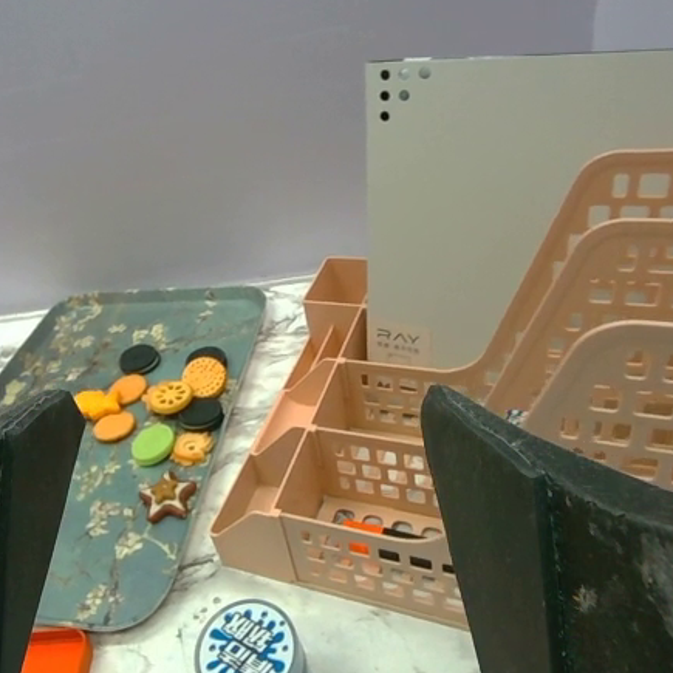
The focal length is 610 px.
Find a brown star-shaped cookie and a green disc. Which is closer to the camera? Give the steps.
Brown star-shaped cookie: pixel (167, 495), depth ≈ 52.8 cm
Green disc: pixel (155, 441), depth ≈ 58.7 cm
Comparison: 52.8 < 58.7
Answer: brown star-shaped cookie
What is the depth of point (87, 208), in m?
0.767
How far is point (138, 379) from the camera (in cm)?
67.1
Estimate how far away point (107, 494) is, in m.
0.561
